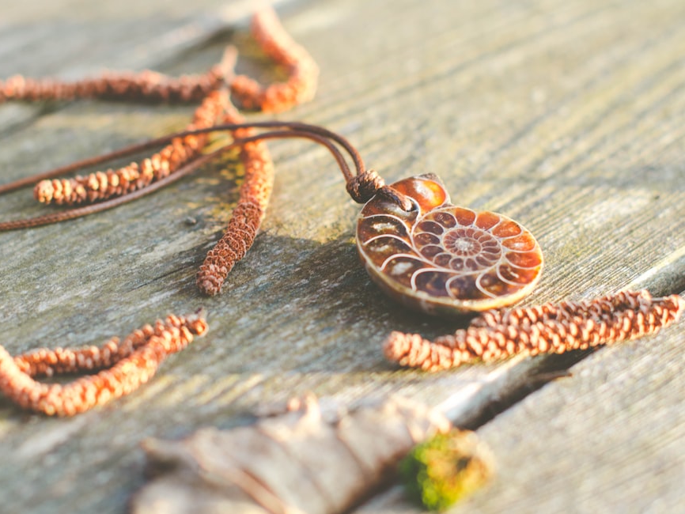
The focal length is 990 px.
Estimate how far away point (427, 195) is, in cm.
18.8
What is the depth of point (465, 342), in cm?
16.5
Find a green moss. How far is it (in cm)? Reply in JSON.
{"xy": [445, 470], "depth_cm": 14.5}
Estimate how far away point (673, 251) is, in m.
0.192
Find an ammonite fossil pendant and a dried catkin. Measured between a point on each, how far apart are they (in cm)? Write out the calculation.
Ammonite fossil pendant: pixel (444, 251), depth ≈ 17.8 cm
Dried catkin: pixel (59, 360), depth ≈ 16.4 cm
Offset in the image plane ≈ 6.8 cm
Depth offset = 17.8 − 16.4 = 1.4 cm
Distance = √(offset in the image plane² + depth offset²) = √(6.8² + 1.4²) = 6.9 cm
